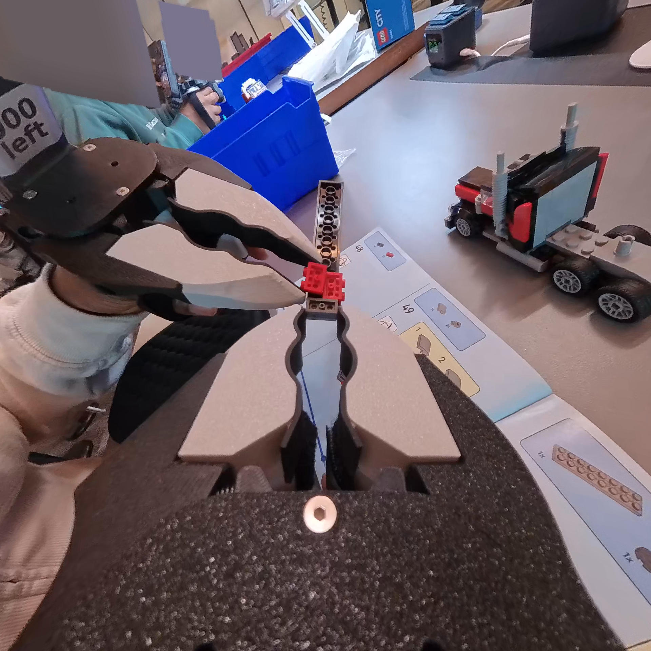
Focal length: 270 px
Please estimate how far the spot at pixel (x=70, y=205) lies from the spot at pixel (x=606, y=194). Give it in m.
0.311 metres

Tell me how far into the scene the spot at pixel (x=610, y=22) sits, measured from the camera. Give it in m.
0.277 metres

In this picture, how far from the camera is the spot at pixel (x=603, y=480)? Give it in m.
0.106 metres

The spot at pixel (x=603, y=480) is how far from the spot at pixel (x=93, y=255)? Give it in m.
0.235 metres

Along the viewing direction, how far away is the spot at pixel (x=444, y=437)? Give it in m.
0.068 metres

